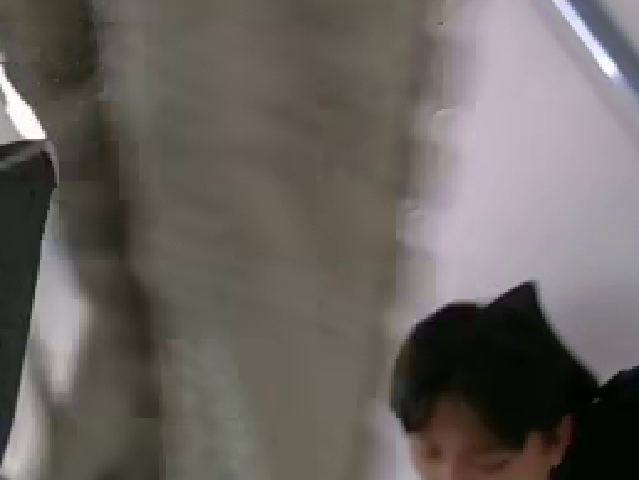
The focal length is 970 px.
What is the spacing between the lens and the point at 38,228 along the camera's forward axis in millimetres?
93

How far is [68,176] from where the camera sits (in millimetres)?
105

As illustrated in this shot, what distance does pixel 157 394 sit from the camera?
0.117 metres

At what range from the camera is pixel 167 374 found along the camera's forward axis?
0.376ft
